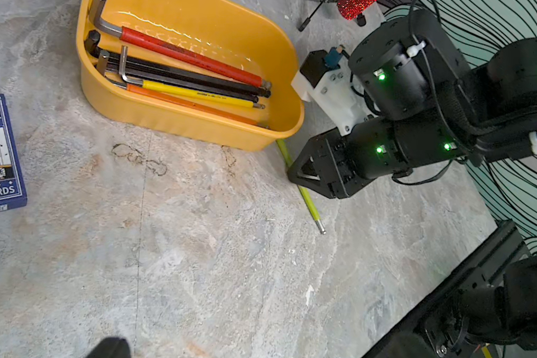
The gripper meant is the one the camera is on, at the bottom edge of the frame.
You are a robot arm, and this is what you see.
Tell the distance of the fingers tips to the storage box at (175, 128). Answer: 11.9 inches
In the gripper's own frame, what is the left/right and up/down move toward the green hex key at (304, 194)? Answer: Right: 2.2 inches / down: 6.3 inches
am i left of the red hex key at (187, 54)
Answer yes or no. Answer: No
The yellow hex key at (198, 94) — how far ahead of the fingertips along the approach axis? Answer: 13.8 inches
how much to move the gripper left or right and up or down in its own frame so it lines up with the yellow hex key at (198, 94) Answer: Left: 2.9 inches / down: 2.0 inches
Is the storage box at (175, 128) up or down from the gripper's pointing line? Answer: Down
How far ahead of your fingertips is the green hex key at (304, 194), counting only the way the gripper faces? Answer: 12.2 inches
